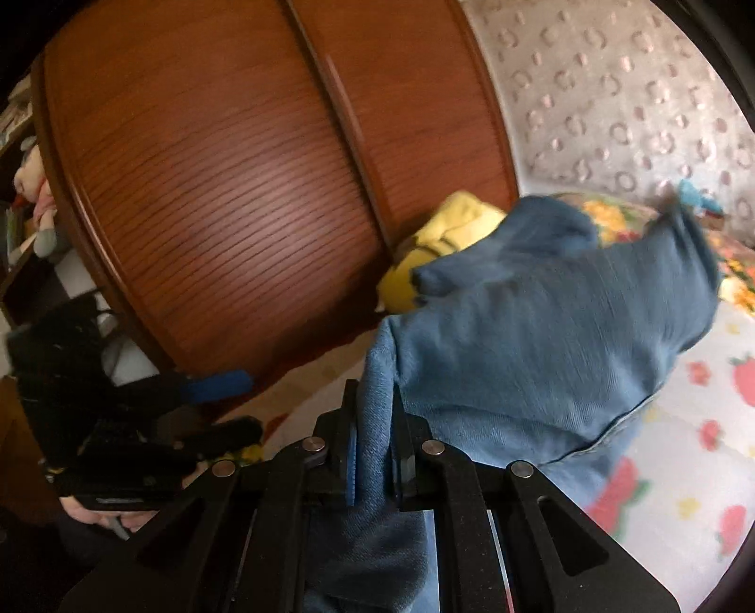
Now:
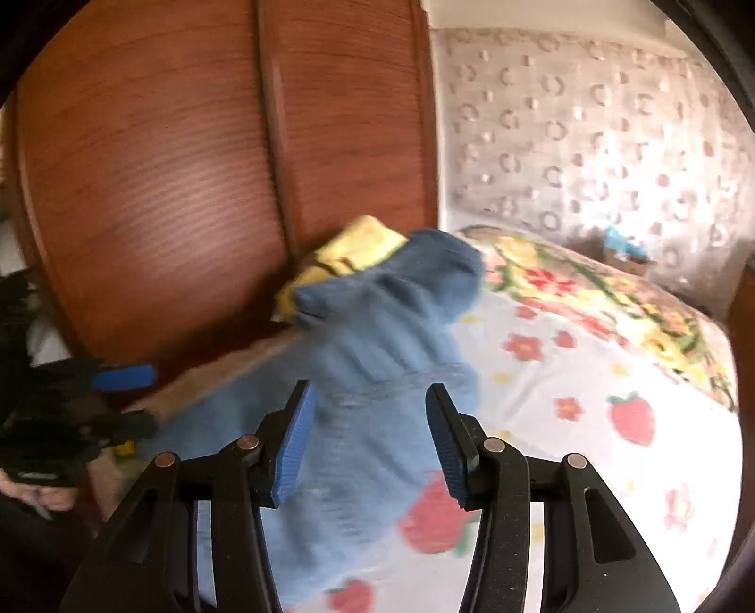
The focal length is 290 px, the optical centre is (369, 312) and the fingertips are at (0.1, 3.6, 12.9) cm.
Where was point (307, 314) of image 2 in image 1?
[428, 294]
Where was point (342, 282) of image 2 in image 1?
[458, 258]
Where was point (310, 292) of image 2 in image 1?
[430, 270]
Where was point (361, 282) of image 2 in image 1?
[477, 256]
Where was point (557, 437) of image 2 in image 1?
[693, 404]
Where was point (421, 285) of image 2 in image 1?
[540, 252]
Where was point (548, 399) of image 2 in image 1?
[681, 364]
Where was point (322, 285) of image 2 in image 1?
[438, 263]
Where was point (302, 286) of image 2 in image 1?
[416, 267]
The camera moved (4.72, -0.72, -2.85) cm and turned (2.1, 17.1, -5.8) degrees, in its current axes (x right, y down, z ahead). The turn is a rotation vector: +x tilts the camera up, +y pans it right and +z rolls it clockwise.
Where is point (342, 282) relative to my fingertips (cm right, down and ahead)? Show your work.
In image 1: (458, 258)
Lens distortion: too large to triangulate
Depth by eye ≈ 37.7 cm
Right of the camera = (x − centre x) × depth / focal length = (342 − 369) × 37.7 / 290 = -3.5 cm
Down from the camera = (y − centre y) × depth / focal length = (282 − 312) × 37.7 / 290 = -3.9 cm
From the fingertips = (right, down, depth) − fingertips = (-3.5, -3.9, 37.7) − (0.1, 3.6, 12.9) = (-3.6, -7.5, 24.8) cm
Between the fingers? no
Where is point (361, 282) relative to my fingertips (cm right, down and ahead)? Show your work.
In image 1: (477, 256)
Lens distortion: too large to triangulate
Depth by eye ≈ 38.6 cm
Right of the camera = (x − centre x) × depth / focal length = (361 − 369) × 38.6 / 290 = -1.1 cm
Down from the camera = (y − centre y) × depth / focal length = (282 − 312) × 38.6 / 290 = -4.0 cm
From the fingertips = (right, down, depth) − fingertips = (-1.1, -4.0, 38.6) − (0.1, 3.6, 12.9) = (-1.2, -7.6, 25.7) cm
Between the fingers? no
